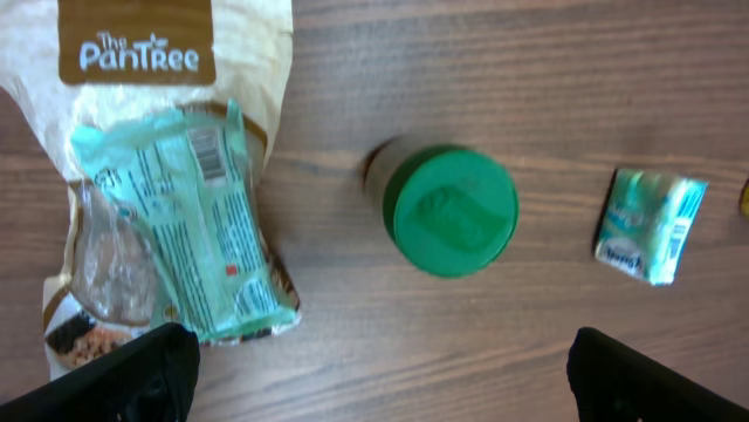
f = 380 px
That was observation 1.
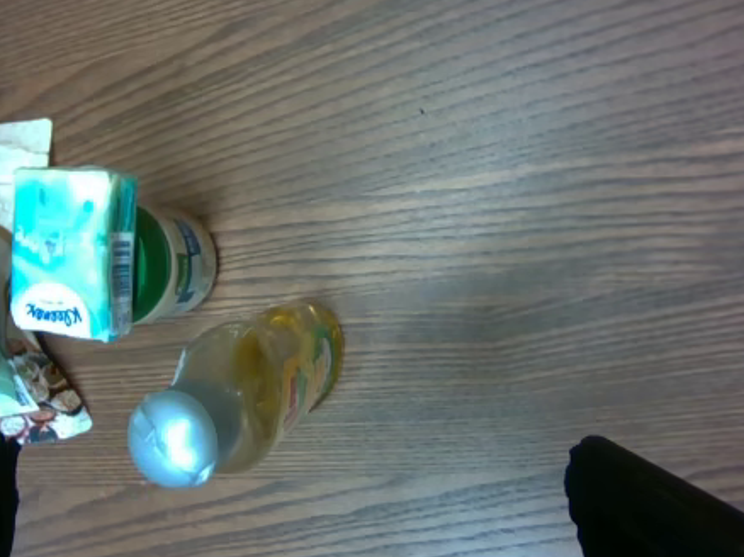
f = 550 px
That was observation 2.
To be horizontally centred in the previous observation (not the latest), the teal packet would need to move left.
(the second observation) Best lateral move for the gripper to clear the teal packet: right.
